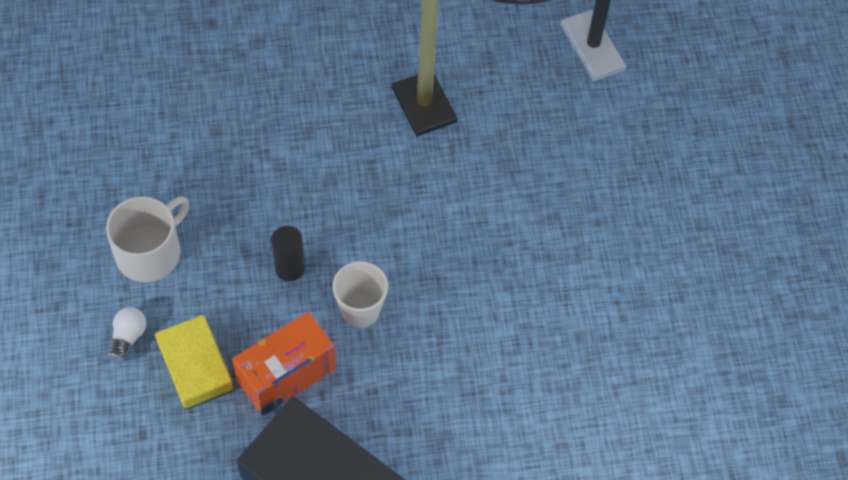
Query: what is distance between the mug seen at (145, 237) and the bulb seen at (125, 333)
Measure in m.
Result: Approximately 0.17 meters.
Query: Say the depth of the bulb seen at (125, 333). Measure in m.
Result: Approximately 1.93 meters.
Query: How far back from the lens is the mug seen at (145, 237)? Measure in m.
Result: Approximately 2.04 meters.
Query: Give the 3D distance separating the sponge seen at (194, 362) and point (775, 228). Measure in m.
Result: Approximately 0.84 meters.
